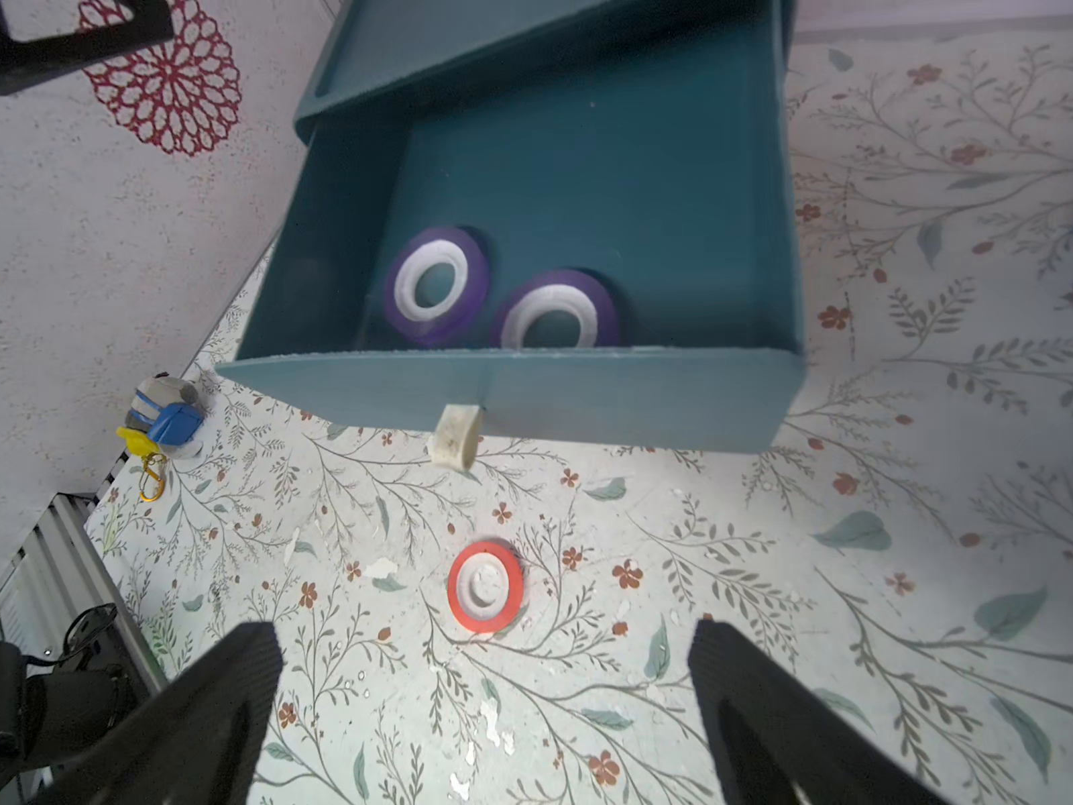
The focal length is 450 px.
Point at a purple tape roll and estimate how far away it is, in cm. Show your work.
Location: (446, 244)
Endpoints: (401, 332), (473, 238)
Size in pixels = sqrt((473 - 401)**2 + (332 - 238)**2) = 118 px
Physical size ~ 5.2 cm
Depth = focal length * physical size / size in pixels = 450 * 5.2 / 118 = 19.8 cm
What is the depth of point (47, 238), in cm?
51.2
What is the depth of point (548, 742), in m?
0.267
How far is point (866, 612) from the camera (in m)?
0.230
